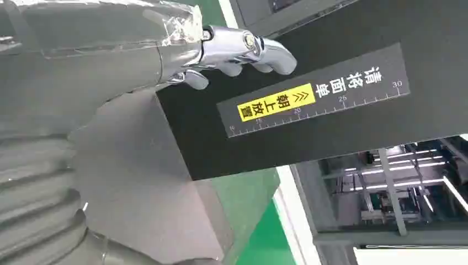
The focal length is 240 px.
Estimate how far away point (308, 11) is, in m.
2.191
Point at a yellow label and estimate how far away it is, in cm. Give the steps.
Position in the image: (296, 96)
Edge pixels: (239, 114), (313, 92)
Apparent size = sqrt((313 - 239)^2 + (114 - 92)^2) = 77 px
Real size: about 9.3 cm
Depth = focal length * real size / apparent size = 240 * 9.3 / 77 = 29.0 cm
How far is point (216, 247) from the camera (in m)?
0.392
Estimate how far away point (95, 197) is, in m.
0.242
